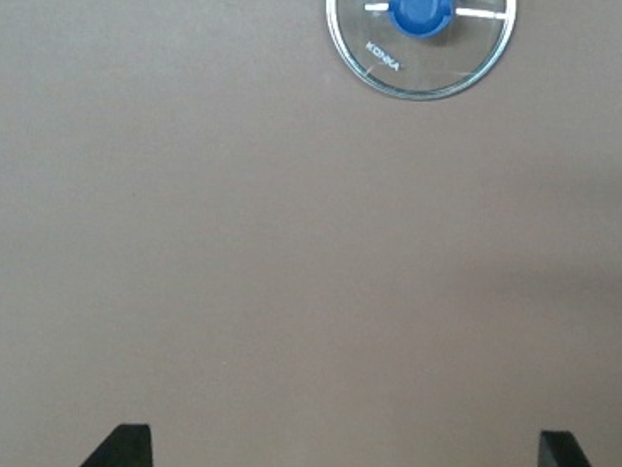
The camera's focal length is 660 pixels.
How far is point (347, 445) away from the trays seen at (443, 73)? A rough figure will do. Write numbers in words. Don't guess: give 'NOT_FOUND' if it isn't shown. NOT_FOUND
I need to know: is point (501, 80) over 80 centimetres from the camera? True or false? False
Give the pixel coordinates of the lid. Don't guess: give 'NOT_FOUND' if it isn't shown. (420, 2)
